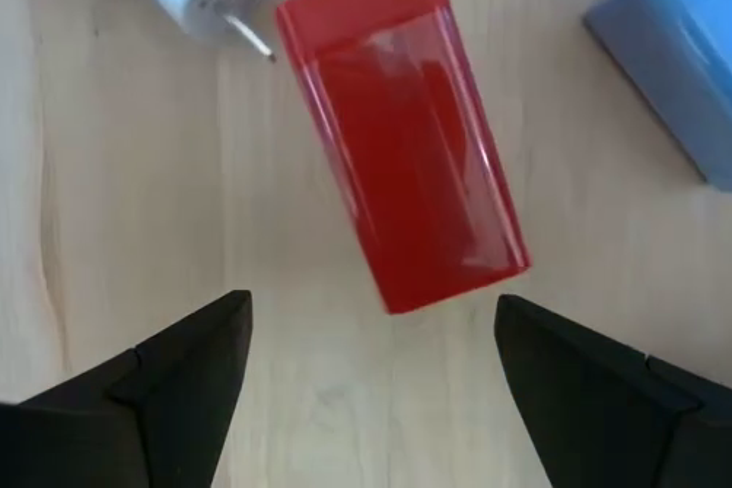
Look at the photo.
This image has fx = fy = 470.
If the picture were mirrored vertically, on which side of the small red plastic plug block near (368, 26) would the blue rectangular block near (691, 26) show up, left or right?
Right
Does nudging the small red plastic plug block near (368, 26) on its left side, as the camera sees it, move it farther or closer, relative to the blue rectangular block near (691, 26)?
Closer
